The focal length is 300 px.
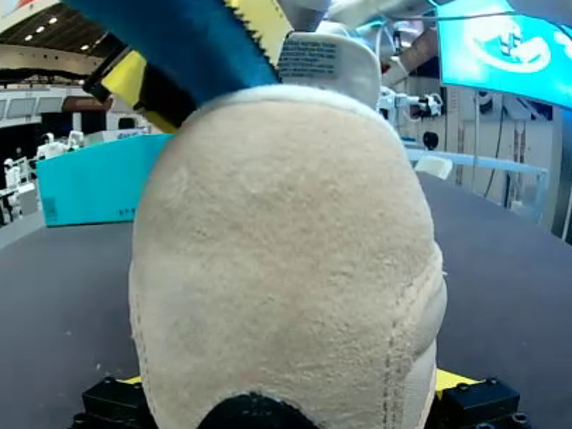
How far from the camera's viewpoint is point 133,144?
0.417 m

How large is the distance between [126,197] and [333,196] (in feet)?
1.573

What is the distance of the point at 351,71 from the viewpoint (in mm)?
147

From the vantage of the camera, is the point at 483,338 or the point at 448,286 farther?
the point at 448,286

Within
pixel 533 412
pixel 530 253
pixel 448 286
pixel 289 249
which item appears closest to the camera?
pixel 289 249

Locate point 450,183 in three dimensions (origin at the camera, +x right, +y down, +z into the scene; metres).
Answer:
(0.456, -0.099, 0.744)

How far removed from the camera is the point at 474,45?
44.16 inches

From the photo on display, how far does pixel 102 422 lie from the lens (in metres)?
0.049

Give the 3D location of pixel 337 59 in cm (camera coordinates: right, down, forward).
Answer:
(2.6, -8.5, 14.5)

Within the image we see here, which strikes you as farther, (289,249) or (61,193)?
(61,193)

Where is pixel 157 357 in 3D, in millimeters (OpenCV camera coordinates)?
(-27, 28, 51)

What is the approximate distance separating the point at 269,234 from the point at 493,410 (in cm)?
7.1

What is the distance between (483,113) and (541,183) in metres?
2.170

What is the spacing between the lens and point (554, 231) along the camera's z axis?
126.6 cm

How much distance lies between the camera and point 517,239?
1.032 feet

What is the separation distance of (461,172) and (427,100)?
1664 millimetres

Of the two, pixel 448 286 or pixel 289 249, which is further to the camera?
pixel 448 286

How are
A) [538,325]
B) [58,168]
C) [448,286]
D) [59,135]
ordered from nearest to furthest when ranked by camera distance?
[538,325]
[448,286]
[58,168]
[59,135]

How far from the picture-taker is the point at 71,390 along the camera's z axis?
11.3 centimetres

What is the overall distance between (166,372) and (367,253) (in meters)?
0.045

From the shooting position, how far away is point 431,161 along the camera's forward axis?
172.6 centimetres

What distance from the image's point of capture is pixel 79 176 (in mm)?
442
